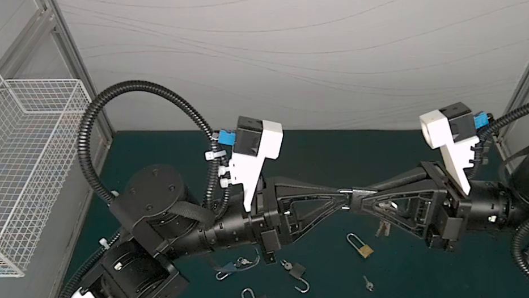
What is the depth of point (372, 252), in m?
0.98
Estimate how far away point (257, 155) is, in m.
0.41
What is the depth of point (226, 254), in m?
0.45
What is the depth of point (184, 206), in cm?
37.9
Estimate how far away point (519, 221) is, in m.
0.45
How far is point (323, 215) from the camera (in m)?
0.46
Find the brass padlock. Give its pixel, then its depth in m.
(365, 251), 0.980 m
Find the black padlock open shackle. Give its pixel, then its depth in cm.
(298, 269), 95.0 cm
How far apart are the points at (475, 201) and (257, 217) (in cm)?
23.4
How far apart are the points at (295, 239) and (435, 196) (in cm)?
15.7
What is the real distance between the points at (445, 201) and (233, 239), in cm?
22.5
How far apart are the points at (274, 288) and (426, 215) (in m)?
0.55
